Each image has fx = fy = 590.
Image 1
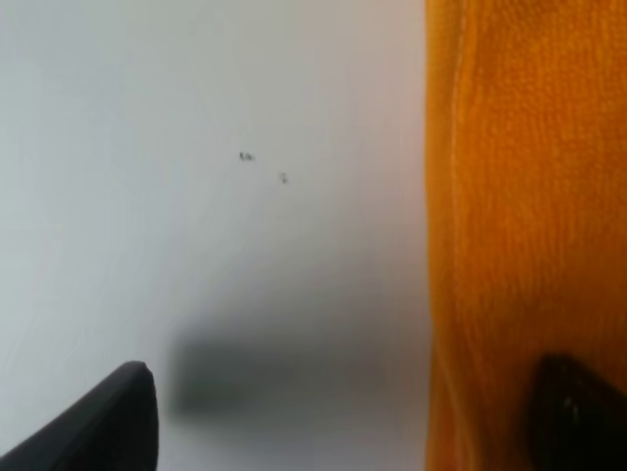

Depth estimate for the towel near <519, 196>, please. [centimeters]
~11.0 centimetres
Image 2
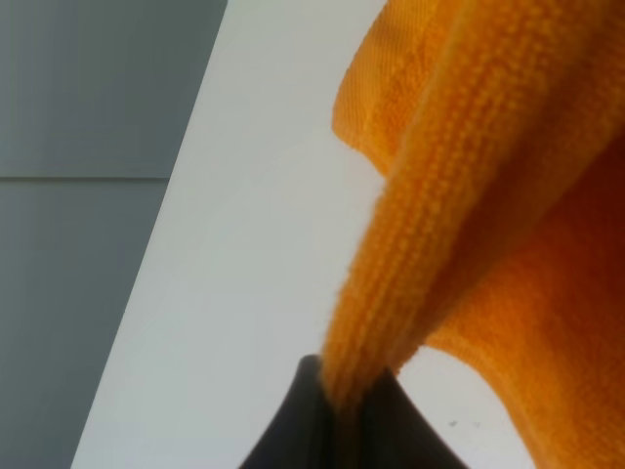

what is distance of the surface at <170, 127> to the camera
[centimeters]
~46.7 centimetres
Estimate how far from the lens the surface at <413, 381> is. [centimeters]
~20.5 centimetres
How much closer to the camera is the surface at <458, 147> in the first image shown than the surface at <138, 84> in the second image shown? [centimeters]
31.7 centimetres
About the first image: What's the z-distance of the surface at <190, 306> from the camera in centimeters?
~12.5 centimetres
